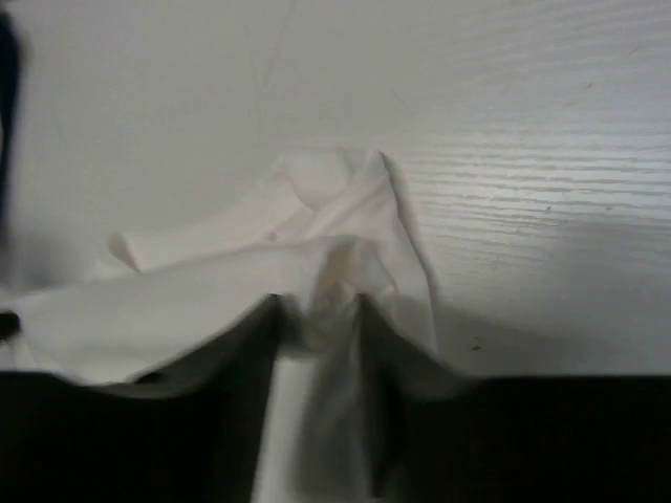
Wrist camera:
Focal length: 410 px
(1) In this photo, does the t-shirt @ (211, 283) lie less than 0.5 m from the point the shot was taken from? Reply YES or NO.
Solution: YES
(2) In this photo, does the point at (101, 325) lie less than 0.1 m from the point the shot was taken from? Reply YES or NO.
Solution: NO
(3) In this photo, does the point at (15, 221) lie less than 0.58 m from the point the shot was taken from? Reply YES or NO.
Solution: YES
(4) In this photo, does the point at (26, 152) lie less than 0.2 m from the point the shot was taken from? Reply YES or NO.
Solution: NO
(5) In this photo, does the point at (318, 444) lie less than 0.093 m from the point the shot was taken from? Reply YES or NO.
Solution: NO
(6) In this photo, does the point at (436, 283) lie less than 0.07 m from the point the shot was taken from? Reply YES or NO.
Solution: NO
